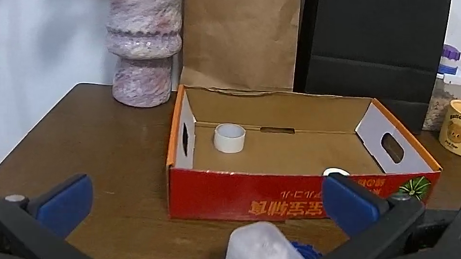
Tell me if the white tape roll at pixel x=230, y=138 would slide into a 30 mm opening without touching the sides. No
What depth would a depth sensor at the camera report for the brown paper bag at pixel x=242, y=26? The depth of the brown paper bag at pixel x=242, y=26 is 615 mm.
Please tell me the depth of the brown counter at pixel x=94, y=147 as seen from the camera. From where the picture was taken, the brown counter at pixel x=94, y=147 is about 500 mm away.
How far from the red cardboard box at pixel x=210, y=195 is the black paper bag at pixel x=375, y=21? The estimated distance from the red cardboard box at pixel x=210, y=195 to the black paper bag at pixel x=375, y=21 is 400 mm.
